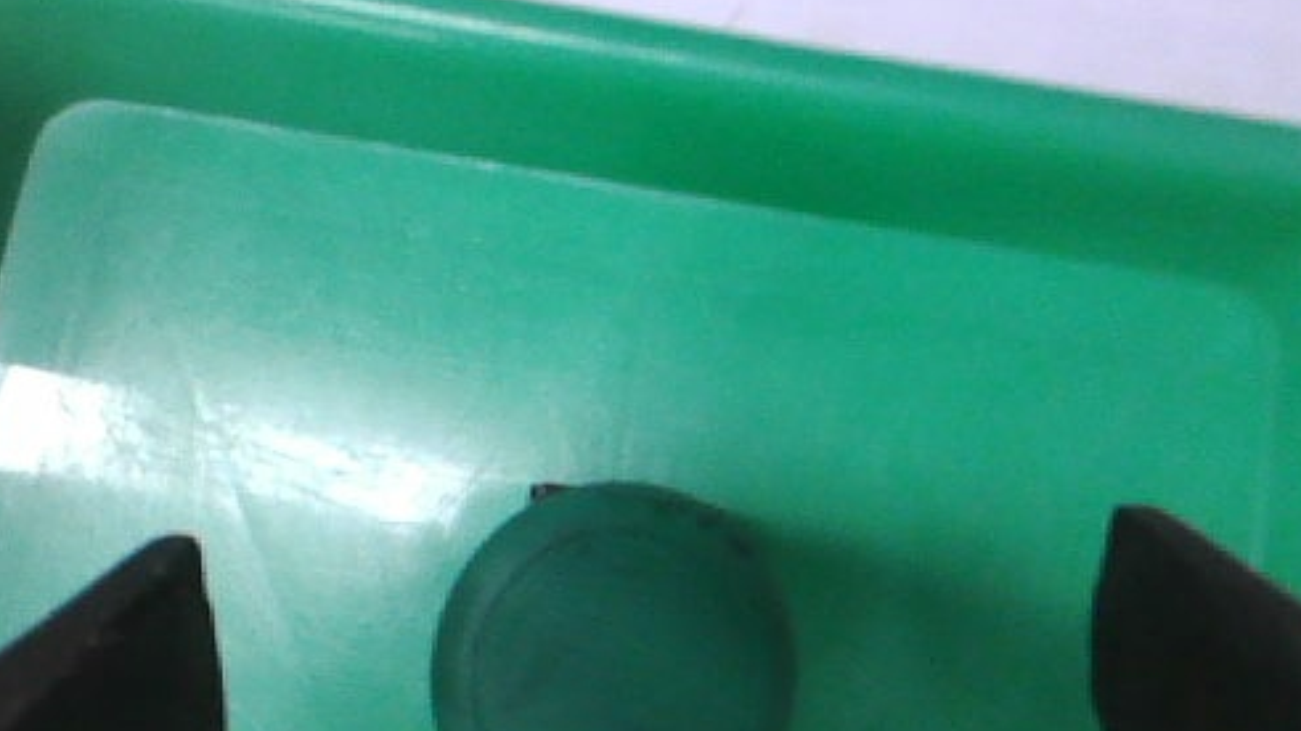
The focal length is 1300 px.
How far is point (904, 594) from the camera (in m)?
0.218
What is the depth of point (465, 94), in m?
0.212
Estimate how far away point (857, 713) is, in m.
0.214
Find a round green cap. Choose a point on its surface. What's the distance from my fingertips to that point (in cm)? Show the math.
Where the fingertips would meet: at (679, 624), depth ≈ 11.7 cm
Round green cap: at (616, 674), depth ≈ 14.1 cm
Forward = object depth - fingertip depth = 14.1 - 11.7 = 2.4 cm
Right of the fingertips ≈ -0.6 cm
Down from the fingertips ≈ 1.2 cm
Total distance = √(forward² + right² + down²) = √(2.4² + (-0.6)² + 1.2²) = 2.7 cm
